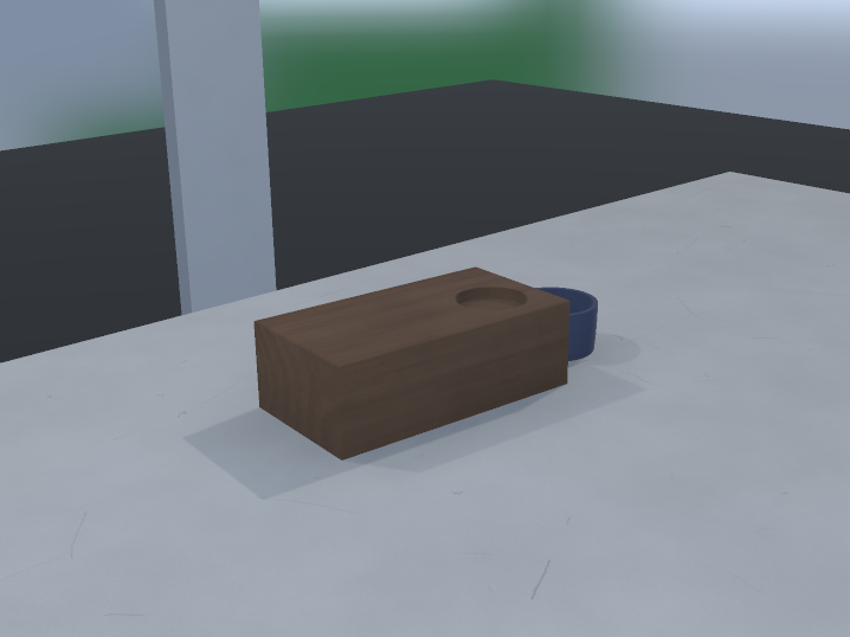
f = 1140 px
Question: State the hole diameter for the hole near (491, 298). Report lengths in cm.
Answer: 2.9 cm.

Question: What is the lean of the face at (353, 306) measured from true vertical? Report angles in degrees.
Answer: 90 degrees.

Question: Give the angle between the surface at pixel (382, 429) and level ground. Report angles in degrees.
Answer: 90 degrees.

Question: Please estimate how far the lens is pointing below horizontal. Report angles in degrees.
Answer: 20 degrees.

